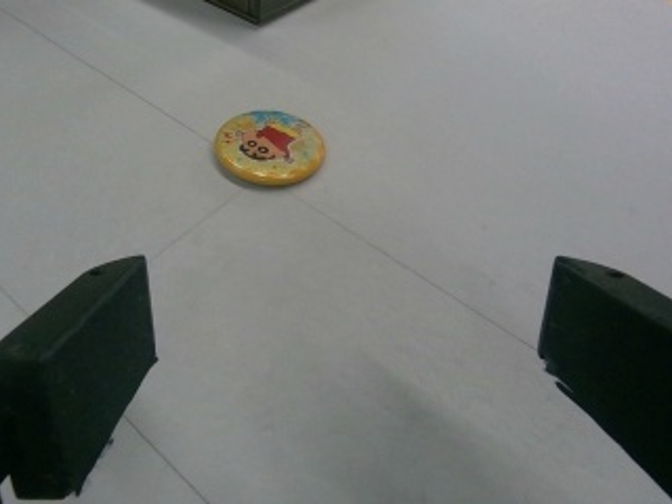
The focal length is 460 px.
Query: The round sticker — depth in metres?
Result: Approximately 0.180 meters.
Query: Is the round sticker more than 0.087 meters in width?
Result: No.
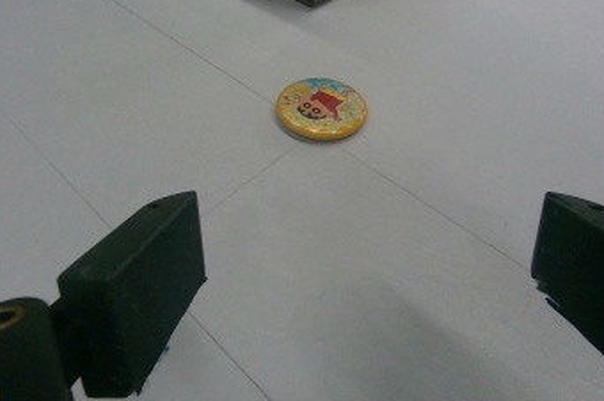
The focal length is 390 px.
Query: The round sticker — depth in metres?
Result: Approximately 0.182 meters.
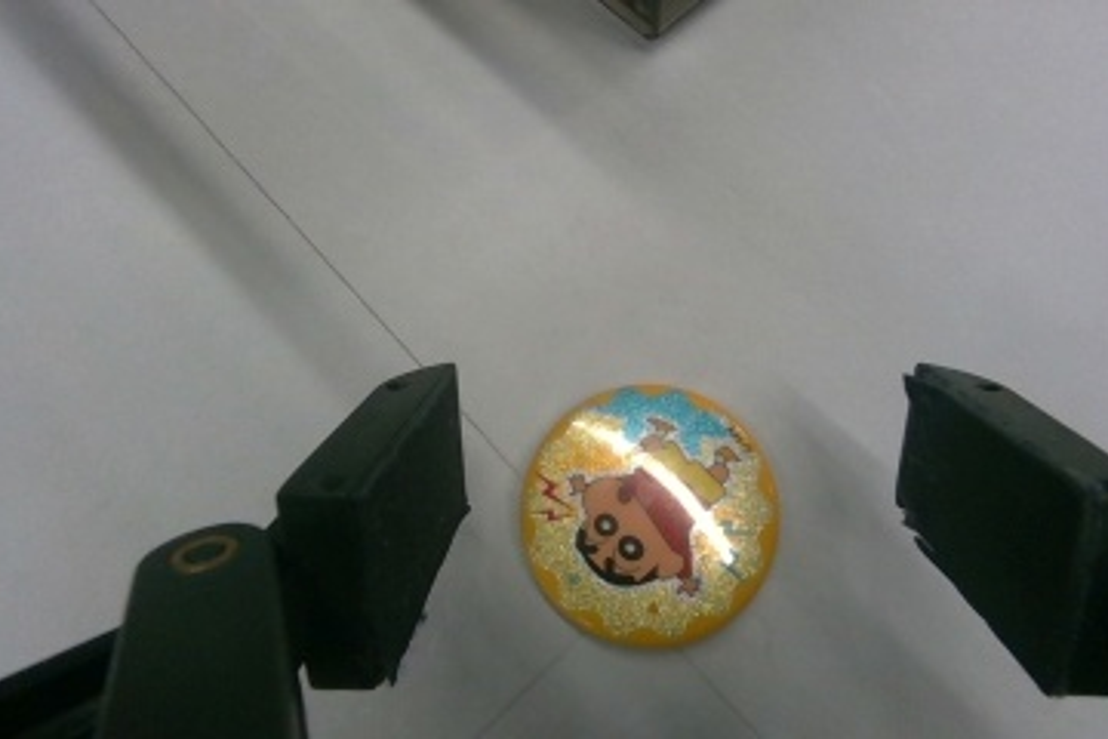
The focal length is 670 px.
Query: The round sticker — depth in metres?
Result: Approximately 0.111 meters.
